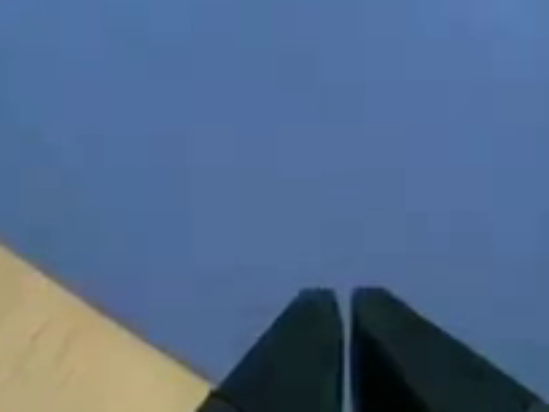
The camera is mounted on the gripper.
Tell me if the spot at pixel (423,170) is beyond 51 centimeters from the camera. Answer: no
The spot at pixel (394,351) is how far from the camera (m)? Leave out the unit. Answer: 0.087
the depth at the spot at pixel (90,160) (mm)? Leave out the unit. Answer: 235
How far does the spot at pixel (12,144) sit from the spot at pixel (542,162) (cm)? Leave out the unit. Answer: 15.0
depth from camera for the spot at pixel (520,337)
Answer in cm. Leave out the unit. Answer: 22.3
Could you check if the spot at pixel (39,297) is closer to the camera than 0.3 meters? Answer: yes
